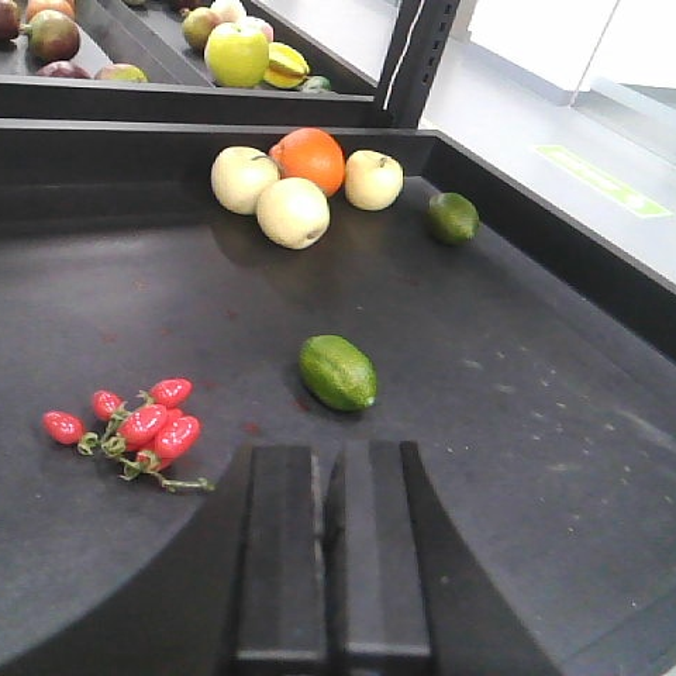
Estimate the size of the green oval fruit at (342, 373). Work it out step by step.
True span: about 6.5 cm
Endpoints: (300, 373), (375, 373)
Span in pixels = 375 - 300 = 75 px
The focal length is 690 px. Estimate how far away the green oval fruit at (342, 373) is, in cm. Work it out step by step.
Depth = focal length * true span / span in pixels = 690 * 6.5 / 75 = 59.8 cm
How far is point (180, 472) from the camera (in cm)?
50.6
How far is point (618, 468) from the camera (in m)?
0.634
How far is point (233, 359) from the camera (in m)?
0.627
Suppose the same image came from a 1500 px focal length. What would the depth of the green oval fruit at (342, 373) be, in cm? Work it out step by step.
Depth = focal length * true span / span in pixels = 1500 * 6.5 / 75 = 130.0 cm
